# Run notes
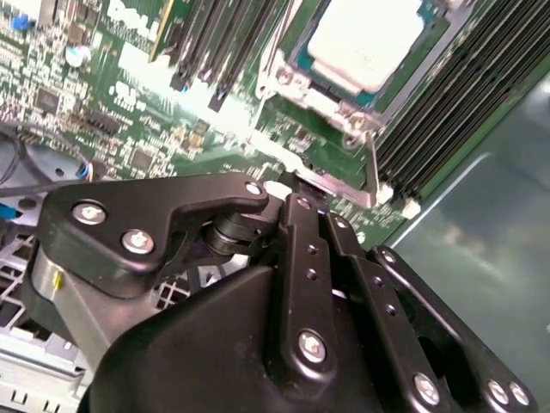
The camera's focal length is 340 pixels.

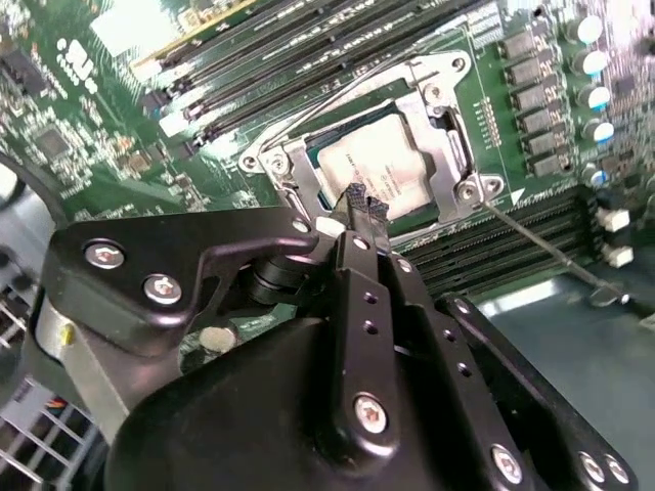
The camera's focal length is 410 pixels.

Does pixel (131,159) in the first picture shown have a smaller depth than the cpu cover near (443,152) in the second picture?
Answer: Nope
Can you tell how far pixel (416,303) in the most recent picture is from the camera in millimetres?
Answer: Approximately 105 millimetres
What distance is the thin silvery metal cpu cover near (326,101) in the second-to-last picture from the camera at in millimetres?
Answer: Approximately 176 millimetres
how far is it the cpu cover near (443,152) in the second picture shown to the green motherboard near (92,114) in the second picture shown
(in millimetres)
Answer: Approximately 146 millimetres
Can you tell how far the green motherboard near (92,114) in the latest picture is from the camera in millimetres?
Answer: Approximately 169 millimetres
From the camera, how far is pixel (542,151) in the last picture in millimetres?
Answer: Approximately 167 millimetres
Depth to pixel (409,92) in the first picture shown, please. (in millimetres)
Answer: Approximately 177 millimetres
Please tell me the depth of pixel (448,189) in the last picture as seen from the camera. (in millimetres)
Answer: Approximately 169 millimetres
